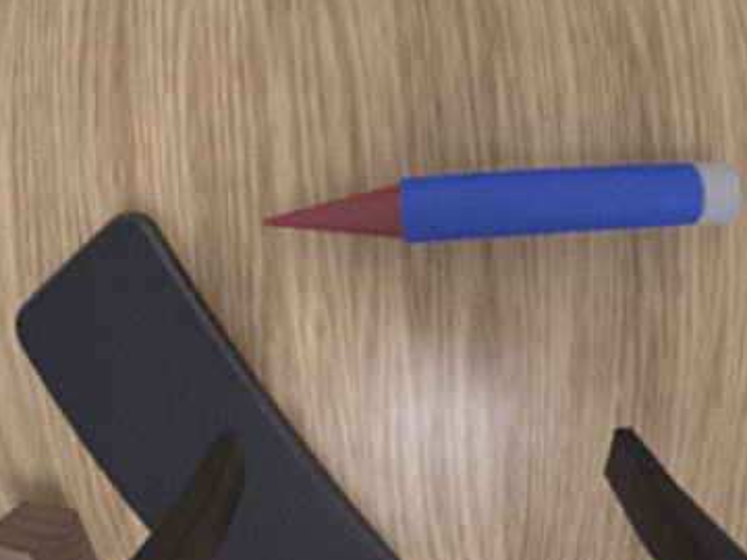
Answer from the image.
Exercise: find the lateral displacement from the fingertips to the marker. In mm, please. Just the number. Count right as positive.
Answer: +25
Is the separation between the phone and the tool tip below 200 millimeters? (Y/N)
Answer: Y
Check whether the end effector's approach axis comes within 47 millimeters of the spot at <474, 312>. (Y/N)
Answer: Y
